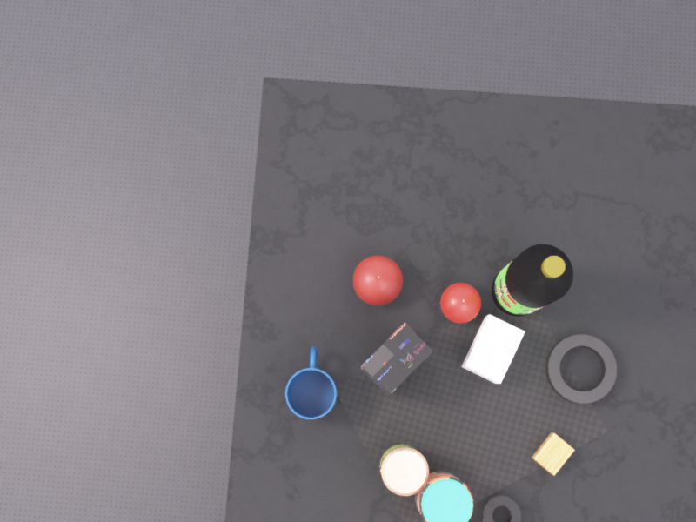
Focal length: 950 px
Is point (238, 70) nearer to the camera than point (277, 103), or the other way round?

Going with point (277, 103).

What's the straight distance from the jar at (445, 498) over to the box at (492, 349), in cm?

That's roughly 26 cm.

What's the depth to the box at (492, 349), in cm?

156 cm from the camera.

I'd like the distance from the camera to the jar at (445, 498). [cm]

I'd say 145 cm.

